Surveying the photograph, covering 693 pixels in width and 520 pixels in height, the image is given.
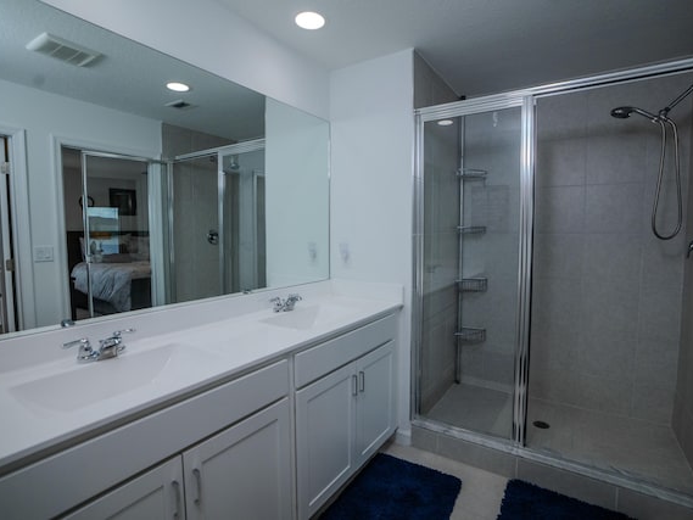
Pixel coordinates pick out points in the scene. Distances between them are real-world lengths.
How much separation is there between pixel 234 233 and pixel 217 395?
1.04m

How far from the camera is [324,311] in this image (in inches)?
86.9

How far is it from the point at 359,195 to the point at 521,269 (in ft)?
3.50

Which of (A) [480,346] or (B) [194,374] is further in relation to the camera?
(A) [480,346]

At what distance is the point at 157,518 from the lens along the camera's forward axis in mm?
1041

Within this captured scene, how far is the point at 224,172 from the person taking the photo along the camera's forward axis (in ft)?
6.41

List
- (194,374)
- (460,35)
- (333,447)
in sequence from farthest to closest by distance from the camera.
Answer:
(460,35), (333,447), (194,374)

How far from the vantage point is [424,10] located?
5.93ft

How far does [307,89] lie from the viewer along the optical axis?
7.55 ft

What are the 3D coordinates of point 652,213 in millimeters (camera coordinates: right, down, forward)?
(1965, -297, 2340)

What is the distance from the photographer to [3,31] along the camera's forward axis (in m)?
1.20

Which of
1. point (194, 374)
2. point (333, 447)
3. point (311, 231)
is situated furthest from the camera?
point (311, 231)

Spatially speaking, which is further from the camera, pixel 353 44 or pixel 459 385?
pixel 459 385

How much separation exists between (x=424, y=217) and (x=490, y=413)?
130 cm

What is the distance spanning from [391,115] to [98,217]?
1.64m

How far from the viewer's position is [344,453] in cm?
180

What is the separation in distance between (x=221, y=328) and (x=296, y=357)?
1.55 ft

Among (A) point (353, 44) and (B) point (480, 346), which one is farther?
(B) point (480, 346)

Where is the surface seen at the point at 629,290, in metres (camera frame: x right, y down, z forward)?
(1.91, 0.21, 2.47)

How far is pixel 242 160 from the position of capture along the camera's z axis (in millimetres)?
2023

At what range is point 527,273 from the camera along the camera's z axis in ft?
6.58

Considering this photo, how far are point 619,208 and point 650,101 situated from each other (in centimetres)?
70

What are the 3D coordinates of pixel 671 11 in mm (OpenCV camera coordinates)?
(1591, -1214, 1779)
